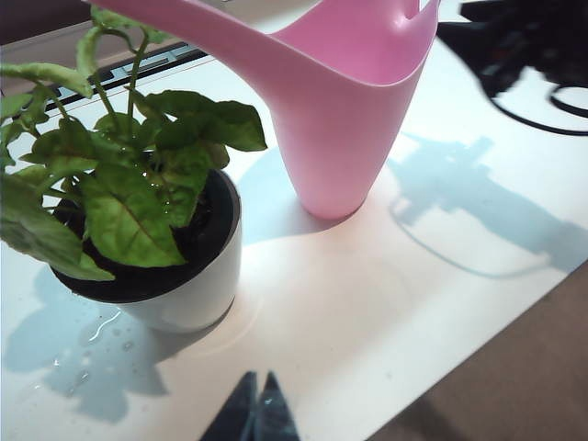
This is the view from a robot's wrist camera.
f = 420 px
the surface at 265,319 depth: 40.0 centimeters
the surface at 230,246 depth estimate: 30.7 centimeters
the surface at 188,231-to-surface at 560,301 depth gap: 10.8 centimeters
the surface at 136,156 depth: 22.9 centimeters
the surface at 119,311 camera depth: 40.6 centimeters
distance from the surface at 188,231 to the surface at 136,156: 8.6 centimeters
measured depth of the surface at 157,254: 20.1 centimeters
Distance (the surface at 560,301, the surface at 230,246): 33.0 centimeters
